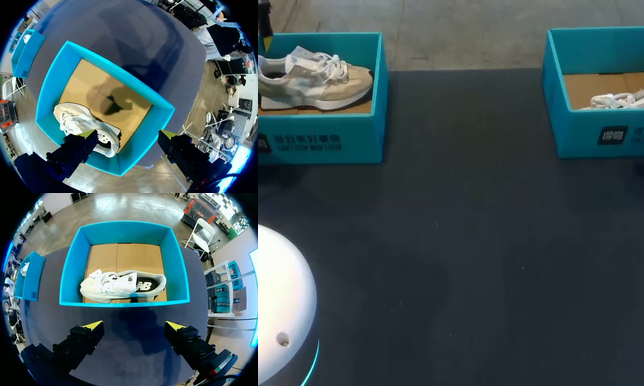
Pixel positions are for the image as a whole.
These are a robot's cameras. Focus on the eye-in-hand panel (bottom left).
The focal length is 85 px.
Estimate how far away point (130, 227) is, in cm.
26.0
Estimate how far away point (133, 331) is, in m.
0.31
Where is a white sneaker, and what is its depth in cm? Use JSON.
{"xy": [120, 286], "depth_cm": 21.8}
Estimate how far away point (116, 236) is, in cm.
30.6
